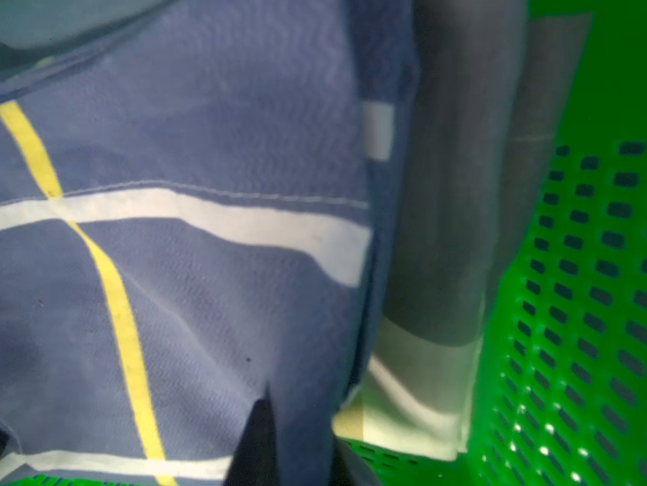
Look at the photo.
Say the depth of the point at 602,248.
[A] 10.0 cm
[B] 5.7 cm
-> A
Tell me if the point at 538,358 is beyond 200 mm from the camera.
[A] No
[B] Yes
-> A
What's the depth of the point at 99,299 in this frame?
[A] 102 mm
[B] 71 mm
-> A
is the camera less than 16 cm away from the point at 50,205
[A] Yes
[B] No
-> A
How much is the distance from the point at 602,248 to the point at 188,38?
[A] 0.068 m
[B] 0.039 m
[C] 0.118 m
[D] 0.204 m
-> C
